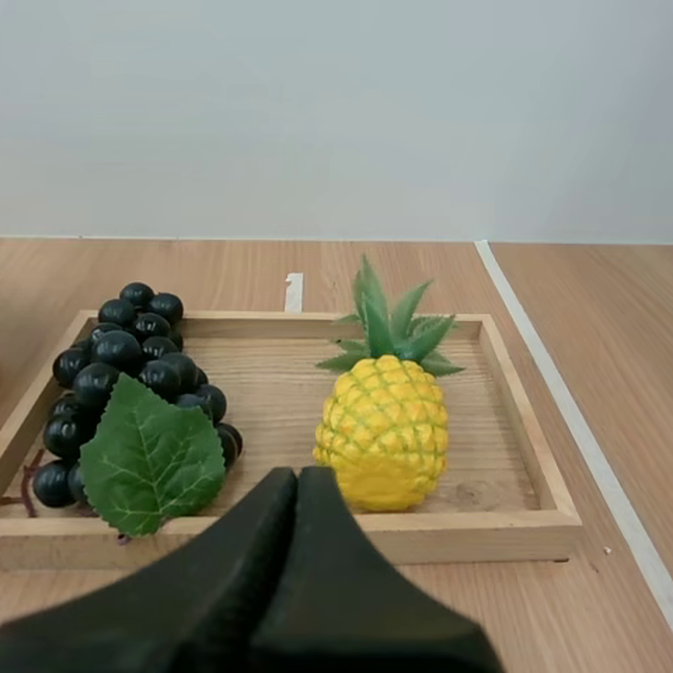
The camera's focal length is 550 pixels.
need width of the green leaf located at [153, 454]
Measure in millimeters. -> approx. 54 mm
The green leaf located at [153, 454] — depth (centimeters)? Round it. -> approx. 21 cm
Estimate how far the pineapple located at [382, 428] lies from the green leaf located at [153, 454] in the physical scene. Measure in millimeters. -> approx. 91 mm
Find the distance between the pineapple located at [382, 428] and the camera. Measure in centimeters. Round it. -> approx. 22 cm
